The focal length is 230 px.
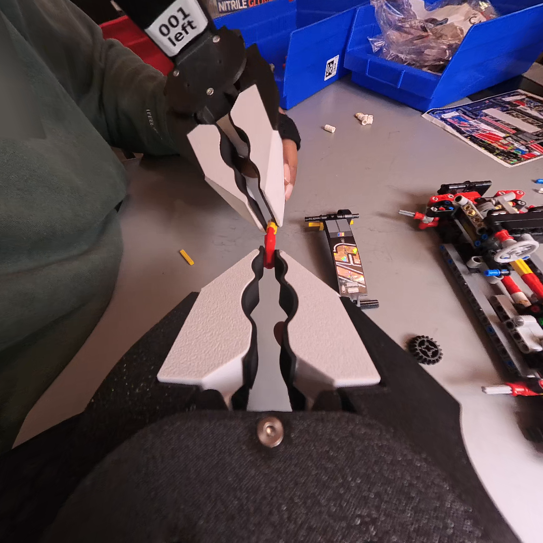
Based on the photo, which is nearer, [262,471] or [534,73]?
[262,471]

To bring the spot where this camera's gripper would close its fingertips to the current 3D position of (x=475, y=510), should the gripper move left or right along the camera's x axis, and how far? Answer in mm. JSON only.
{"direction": "right", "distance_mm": 38}

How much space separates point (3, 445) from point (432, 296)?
1.123 feet

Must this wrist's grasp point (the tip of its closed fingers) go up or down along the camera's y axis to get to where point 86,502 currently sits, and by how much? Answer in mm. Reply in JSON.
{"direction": "down", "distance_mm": 55}

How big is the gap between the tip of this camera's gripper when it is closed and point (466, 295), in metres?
0.176

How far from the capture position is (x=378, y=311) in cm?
19.5

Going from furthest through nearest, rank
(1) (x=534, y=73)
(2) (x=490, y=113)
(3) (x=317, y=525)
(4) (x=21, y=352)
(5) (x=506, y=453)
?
1. (1) (x=534, y=73)
2. (2) (x=490, y=113)
3. (4) (x=21, y=352)
4. (5) (x=506, y=453)
5. (3) (x=317, y=525)

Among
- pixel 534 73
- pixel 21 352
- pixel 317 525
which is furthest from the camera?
pixel 534 73

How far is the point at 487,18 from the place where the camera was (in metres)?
0.367

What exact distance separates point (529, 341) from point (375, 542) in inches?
7.77

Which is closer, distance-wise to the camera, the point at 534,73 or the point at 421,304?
the point at 421,304

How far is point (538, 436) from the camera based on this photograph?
0.137 m

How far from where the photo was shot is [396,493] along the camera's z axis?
0.041 meters

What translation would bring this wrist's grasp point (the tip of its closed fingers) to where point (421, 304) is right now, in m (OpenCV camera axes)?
(0.129, 0.043, 0.042)

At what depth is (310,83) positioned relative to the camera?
0.418m

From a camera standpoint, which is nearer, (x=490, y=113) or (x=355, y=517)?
(x=355, y=517)

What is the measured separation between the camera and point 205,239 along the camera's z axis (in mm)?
256

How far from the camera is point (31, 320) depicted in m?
0.163

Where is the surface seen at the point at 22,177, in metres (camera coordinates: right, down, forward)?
(-0.189, -0.071, 0.173)

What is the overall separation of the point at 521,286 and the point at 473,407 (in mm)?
121

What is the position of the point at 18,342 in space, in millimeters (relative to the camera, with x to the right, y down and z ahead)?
(-186, 52, 167)

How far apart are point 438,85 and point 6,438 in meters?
0.601

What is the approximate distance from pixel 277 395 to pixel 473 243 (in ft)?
0.712

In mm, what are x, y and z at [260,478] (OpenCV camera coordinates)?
(-2, 39, 43)

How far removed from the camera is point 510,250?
0.516 ft

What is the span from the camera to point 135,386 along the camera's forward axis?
0.062 m

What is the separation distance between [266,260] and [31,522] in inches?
7.44
